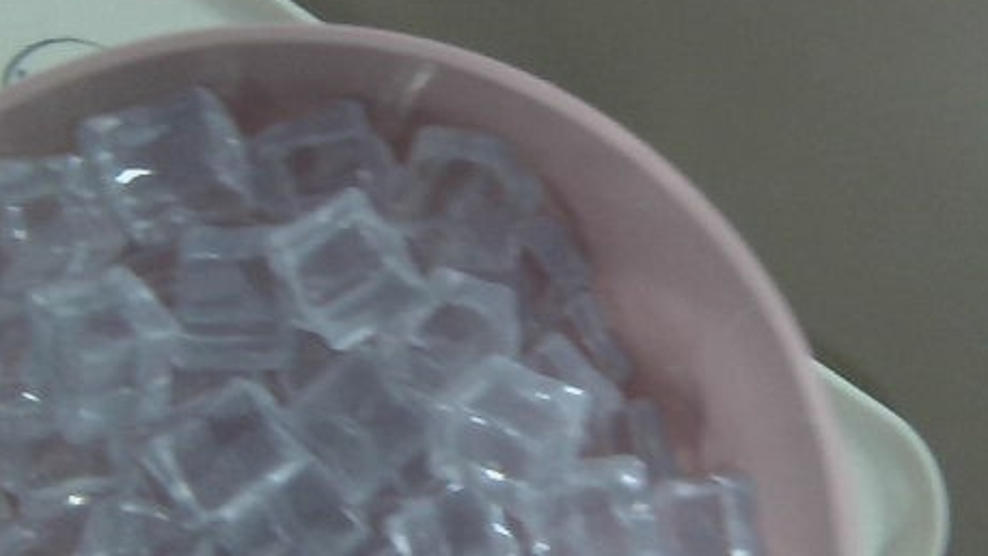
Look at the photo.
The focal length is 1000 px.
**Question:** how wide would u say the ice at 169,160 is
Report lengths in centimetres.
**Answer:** 2.8cm

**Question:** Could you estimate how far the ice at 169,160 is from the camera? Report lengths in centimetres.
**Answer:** 19.2cm

